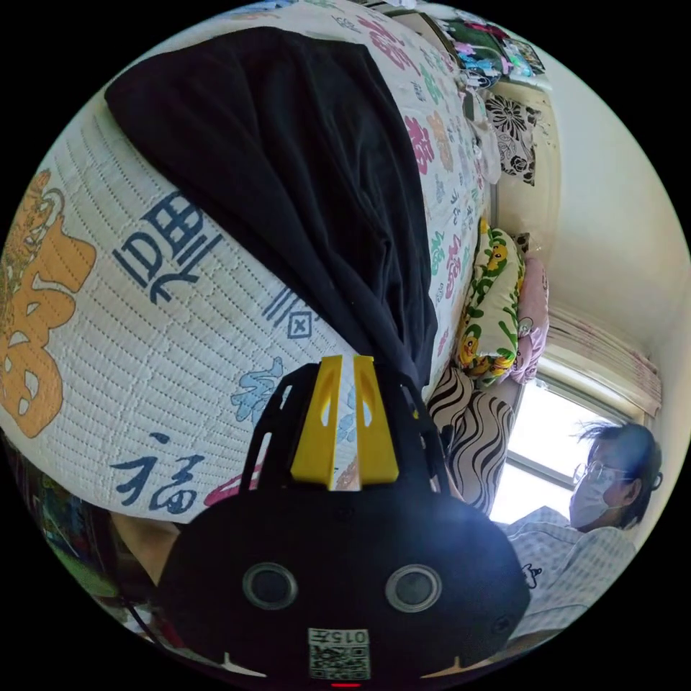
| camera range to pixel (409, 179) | 23.9 centimeters |
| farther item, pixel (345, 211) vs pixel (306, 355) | Pixel (306, 355) |
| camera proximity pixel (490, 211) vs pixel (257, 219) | Pixel (257, 219) |
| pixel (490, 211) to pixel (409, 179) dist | 175.1 centimeters |
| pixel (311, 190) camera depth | 14.7 centimeters |
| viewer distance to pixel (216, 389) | 16.9 centimeters |
